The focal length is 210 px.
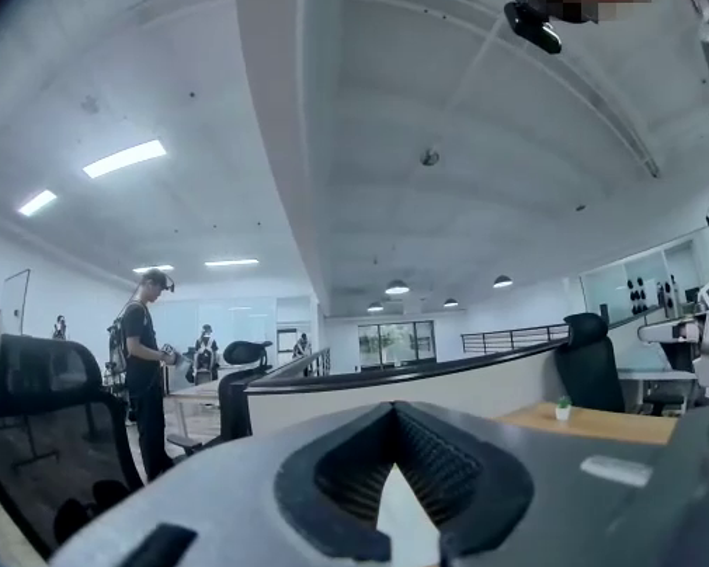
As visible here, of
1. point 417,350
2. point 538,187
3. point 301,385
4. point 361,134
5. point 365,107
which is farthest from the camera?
point 417,350

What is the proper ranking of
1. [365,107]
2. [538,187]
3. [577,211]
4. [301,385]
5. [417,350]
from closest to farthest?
[301,385]
[365,107]
[538,187]
[577,211]
[417,350]

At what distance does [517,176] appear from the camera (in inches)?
108.50

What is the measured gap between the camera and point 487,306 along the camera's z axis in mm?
5882

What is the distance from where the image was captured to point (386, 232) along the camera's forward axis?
15.014 feet

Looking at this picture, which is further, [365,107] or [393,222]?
[393,222]

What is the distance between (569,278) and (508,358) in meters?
6.14

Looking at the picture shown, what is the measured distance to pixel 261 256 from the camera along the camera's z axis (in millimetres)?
4709

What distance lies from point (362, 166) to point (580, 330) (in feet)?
10.24

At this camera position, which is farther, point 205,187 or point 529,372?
point 205,187

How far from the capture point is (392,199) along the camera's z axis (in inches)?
142.78

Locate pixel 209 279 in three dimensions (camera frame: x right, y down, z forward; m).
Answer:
(-3.593, -0.134, 4.910)

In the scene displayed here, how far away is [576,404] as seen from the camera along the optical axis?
22.07 inches

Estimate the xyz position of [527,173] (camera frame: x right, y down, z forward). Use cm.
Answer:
(278.7, -193.8, 265.9)

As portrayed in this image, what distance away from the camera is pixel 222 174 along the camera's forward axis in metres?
2.83

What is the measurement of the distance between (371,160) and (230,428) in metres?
3.22

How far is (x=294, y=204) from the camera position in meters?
1.56

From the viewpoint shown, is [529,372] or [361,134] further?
[361,134]

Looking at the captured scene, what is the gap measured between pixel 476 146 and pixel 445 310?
499.3 centimetres

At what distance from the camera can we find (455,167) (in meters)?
2.82

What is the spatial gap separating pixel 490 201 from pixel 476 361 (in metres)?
3.90

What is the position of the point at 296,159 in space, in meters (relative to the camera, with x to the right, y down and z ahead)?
(-0.342, -0.710, 1.141)

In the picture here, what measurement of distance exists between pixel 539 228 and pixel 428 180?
140.09 inches
